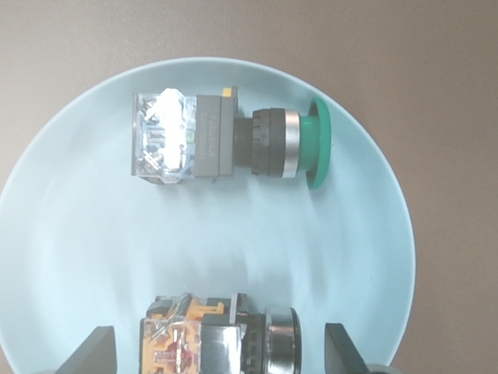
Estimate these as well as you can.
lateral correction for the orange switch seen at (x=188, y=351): left
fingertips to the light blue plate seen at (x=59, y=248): 86 millimeters
